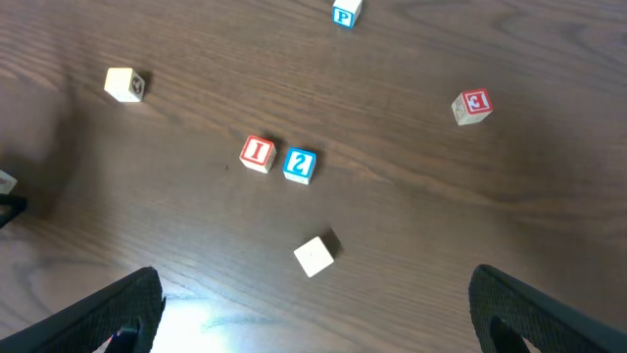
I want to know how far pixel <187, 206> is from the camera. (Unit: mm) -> 370 mm
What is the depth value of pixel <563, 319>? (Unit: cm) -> 6.3 cm
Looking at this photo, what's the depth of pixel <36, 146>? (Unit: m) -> 0.394 m
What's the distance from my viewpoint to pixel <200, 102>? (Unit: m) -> 0.404 m
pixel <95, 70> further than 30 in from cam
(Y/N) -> N
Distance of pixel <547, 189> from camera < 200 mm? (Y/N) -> N
